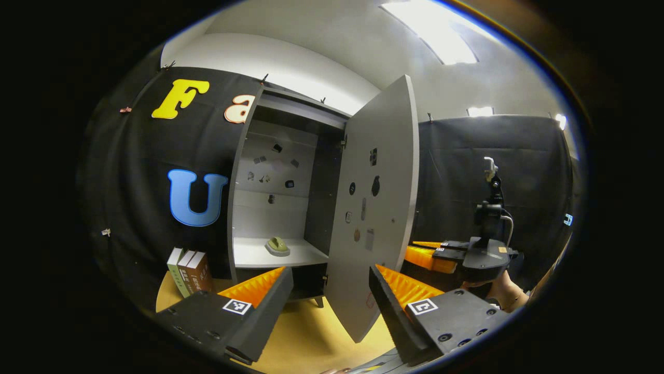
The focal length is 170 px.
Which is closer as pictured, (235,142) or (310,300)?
(310,300)

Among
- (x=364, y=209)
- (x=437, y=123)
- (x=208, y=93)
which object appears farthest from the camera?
(x=437, y=123)

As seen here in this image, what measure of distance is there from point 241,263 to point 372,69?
101.72 inches

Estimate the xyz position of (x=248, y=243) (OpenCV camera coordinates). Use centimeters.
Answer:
(-34.1, 25.6, 59.9)

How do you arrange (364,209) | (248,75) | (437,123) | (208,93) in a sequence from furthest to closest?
(437,123)
(248,75)
(208,93)
(364,209)

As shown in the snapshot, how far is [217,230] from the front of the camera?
69.9 centimetres

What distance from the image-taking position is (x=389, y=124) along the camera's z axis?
36.9cm

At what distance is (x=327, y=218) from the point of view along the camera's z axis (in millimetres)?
648

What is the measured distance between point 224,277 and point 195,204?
0.490 m

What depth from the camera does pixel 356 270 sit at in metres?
0.412

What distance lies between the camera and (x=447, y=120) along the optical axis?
949mm

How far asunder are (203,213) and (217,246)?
0.212 m

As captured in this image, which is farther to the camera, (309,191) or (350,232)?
(309,191)

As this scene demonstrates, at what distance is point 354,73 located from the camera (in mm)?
1630

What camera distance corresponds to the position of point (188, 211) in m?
0.606

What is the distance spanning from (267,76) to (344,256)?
1.364m

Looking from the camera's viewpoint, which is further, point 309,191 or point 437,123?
point 437,123

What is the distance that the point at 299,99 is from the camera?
0.511 metres

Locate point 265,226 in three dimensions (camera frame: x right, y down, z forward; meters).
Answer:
(-0.310, 0.202, 0.742)

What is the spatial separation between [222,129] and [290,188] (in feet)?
1.758

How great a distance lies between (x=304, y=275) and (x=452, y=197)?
1023mm

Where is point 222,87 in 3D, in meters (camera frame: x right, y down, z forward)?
(-0.648, -0.700, 0.658)

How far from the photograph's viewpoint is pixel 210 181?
682 mm
